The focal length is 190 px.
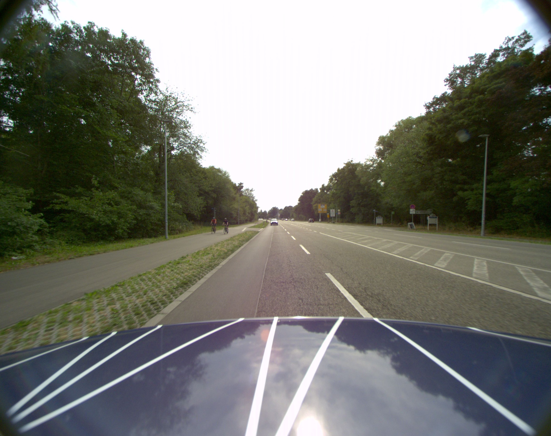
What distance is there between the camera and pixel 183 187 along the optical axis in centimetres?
2156

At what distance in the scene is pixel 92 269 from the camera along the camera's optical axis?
6482mm

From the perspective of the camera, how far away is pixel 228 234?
20514 mm

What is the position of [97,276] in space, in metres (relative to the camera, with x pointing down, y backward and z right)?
(1.67, -5.72, -5.29)

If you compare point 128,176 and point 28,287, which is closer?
point 28,287

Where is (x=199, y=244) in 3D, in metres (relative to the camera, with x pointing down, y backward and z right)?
(1.60, -12.64, -5.02)

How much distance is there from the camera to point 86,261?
7.57m

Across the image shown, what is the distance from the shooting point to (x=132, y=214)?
12772 millimetres

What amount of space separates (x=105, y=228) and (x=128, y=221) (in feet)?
3.54

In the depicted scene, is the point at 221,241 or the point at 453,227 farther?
the point at 453,227

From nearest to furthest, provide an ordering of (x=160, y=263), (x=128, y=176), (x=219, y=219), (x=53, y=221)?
(x=160, y=263), (x=53, y=221), (x=128, y=176), (x=219, y=219)

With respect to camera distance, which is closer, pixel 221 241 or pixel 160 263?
pixel 160 263

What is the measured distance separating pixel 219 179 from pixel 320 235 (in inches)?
1198

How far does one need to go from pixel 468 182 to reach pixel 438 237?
9.40 metres

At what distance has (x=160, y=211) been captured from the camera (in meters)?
15.8

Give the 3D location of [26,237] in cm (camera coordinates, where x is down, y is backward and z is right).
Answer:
(62, -674, -871)

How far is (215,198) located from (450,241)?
39.4 meters

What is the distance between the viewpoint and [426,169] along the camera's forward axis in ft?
84.7

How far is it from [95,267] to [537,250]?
1840 cm

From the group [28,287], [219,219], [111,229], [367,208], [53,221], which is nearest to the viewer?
[28,287]

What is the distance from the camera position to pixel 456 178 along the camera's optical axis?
1954 centimetres

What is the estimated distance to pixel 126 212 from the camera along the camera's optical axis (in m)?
12.0

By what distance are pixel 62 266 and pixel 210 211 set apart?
128 feet
